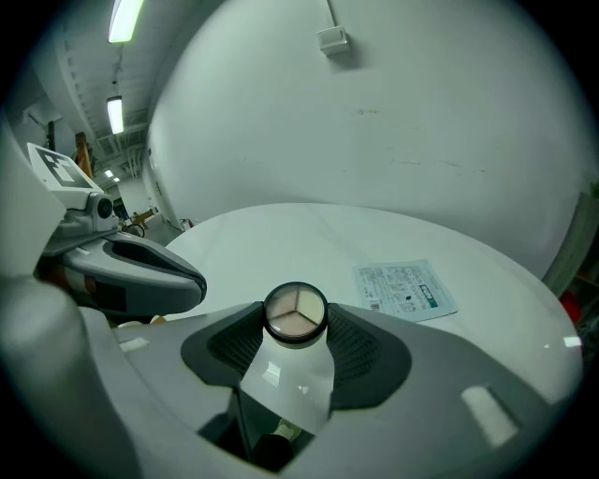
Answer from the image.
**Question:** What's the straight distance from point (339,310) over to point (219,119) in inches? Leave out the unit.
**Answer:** 39.1

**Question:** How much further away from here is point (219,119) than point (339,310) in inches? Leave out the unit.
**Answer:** 19.7

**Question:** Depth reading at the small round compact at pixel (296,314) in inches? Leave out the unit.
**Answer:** 3.9

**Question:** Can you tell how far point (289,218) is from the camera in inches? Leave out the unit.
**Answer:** 17.5

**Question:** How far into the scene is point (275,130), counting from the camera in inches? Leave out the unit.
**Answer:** 19.2

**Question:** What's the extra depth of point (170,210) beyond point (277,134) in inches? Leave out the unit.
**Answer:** 70.4

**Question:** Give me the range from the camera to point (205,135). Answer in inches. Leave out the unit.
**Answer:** 28.2

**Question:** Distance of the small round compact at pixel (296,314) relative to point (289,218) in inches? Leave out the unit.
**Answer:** 14.4

